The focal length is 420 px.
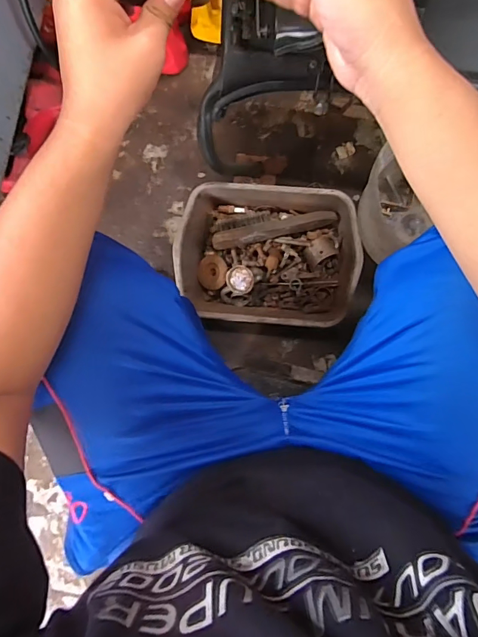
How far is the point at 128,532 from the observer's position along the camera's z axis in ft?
1.559

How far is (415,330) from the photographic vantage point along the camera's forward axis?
0.397 meters

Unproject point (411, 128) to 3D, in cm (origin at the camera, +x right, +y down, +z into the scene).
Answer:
(11.9, -13.2, 26.3)

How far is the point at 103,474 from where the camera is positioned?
0.452 metres

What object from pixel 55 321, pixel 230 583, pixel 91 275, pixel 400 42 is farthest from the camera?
pixel 91 275

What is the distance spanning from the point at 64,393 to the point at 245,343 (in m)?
0.494

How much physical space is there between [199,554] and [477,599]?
16.8cm

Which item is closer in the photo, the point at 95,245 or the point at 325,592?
the point at 325,592

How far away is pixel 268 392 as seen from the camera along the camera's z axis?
67.5 cm

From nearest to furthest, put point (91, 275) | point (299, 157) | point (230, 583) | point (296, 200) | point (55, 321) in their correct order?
point (230, 583)
point (55, 321)
point (91, 275)
point (296, 200)
point (299, 157)

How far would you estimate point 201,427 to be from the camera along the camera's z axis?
46.7 centimetres

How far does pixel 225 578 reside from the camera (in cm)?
27.6

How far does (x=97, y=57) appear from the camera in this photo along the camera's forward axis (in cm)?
27.6

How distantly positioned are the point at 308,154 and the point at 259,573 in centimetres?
79.1

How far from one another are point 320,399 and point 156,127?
76.0 cm

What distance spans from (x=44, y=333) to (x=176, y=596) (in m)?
0.219

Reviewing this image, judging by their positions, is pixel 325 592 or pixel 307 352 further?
pixel 307 352

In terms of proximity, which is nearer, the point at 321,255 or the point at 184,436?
the point at 184,436

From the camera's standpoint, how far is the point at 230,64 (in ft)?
1.853

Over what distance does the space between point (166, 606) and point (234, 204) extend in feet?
2.284

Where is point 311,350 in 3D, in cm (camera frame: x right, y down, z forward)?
(15.7, 6.0, 89.4)

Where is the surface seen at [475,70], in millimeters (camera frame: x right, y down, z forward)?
(413, -433, 642)

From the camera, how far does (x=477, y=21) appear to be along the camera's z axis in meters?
0.590
